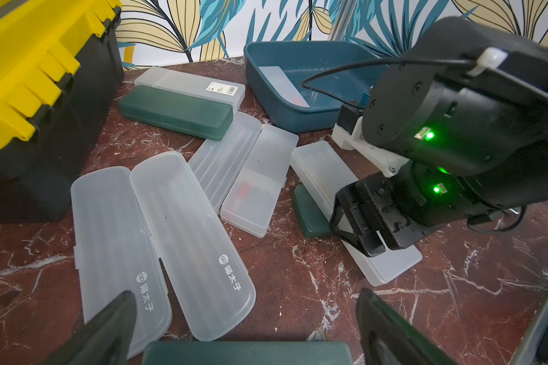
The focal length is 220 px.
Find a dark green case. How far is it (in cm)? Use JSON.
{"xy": [191, 115], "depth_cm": 37.5}
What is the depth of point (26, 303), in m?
0.226
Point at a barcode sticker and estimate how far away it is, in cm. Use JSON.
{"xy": [217, 87], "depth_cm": 43.8}
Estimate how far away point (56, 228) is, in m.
0.276
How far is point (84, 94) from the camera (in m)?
0.309
